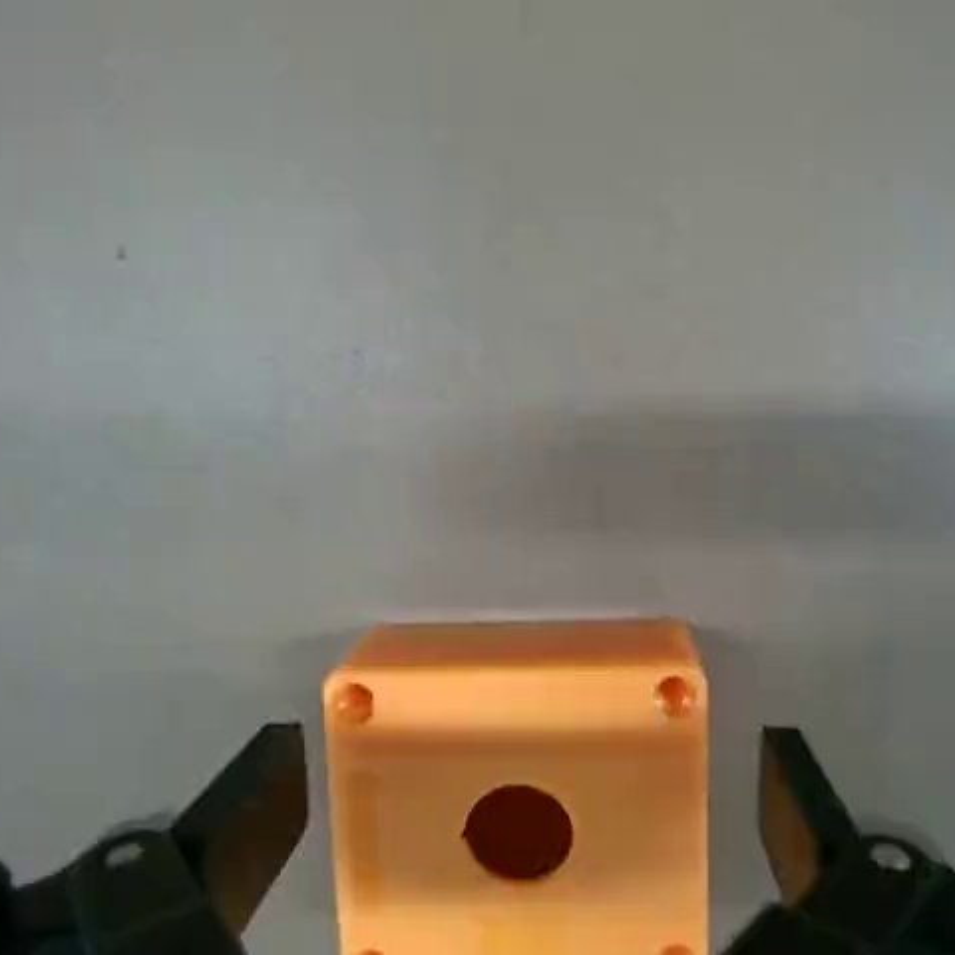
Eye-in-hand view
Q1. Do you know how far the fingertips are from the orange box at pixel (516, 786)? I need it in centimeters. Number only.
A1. 1.1

